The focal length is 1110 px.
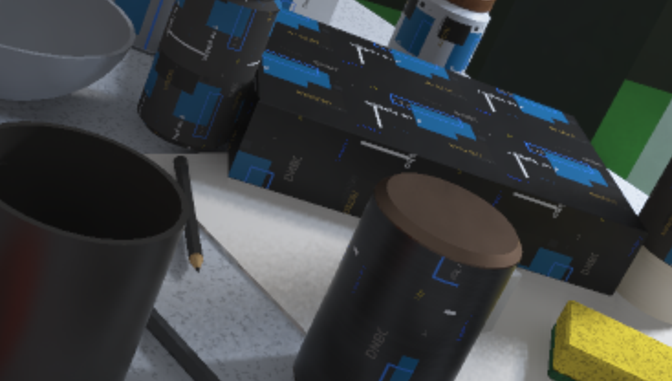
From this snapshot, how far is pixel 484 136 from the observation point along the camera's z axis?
78.2 cm

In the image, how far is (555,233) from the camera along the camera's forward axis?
0.738 meters

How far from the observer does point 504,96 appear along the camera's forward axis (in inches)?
34.85

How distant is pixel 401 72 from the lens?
832mm

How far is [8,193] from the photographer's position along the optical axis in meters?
0.451

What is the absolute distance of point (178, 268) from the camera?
1.942ft
